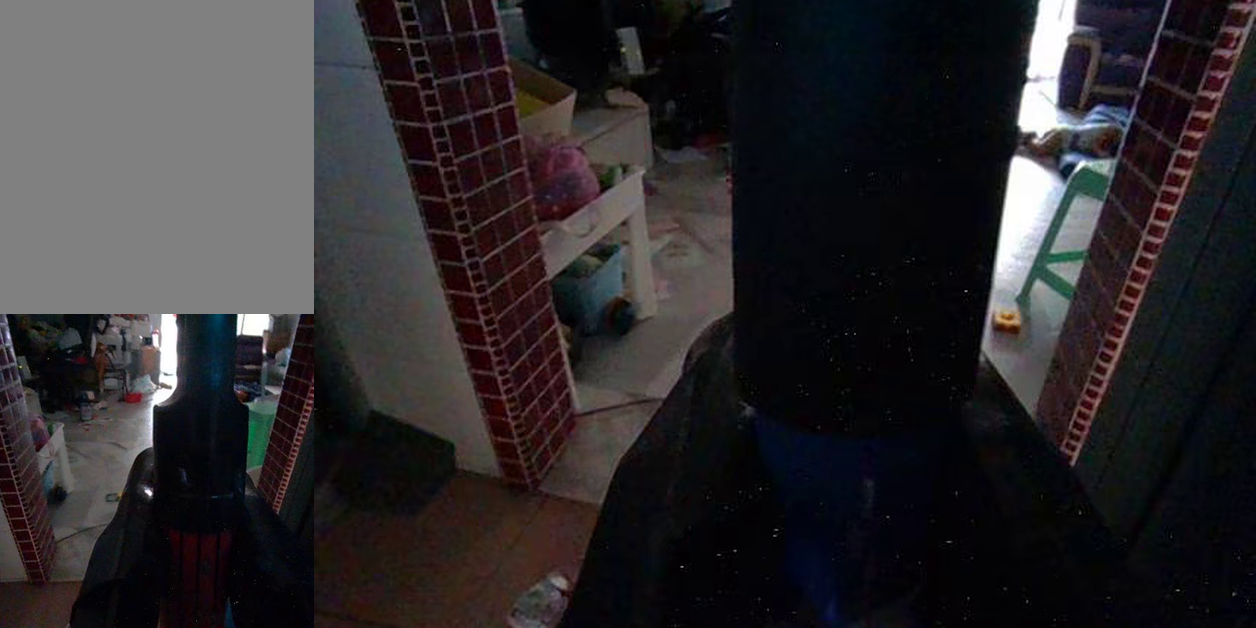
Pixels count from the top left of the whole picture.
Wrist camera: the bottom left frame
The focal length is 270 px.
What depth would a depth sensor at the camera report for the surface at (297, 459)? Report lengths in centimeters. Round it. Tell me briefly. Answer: About 83 cm from the camera.
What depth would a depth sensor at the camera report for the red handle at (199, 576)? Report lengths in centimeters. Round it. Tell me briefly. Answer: About 7 cm from the camera.
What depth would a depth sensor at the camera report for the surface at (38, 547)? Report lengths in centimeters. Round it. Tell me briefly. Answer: About 92 cm from the camera.
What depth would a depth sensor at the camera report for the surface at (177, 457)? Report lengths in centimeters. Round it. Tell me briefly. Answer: About 6 cm from the camera.
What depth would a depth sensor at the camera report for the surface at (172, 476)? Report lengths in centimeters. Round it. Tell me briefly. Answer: About 6 cm from the camera.
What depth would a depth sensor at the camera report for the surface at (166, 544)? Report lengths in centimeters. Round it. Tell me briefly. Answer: About 7 cm from the camera.
